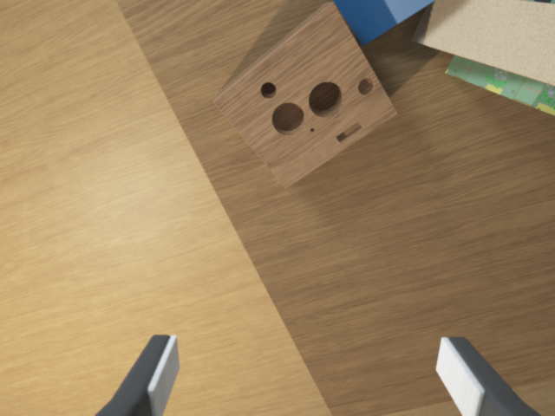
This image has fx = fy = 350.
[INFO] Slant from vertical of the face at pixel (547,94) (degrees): 90°
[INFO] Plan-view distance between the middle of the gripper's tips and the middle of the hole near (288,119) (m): 0.023 metres
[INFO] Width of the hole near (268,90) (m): 0.017 metres
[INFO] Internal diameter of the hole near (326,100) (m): 0.039 metres
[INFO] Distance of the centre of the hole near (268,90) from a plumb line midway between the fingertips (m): 0.018 metres
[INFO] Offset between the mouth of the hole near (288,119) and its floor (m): 0.016 metres
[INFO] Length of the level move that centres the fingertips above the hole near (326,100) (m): 0.048 metres
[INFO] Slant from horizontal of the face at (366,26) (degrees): 35°
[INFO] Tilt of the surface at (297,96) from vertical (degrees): 90°
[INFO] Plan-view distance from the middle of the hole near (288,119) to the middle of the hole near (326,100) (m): 0.046 metres
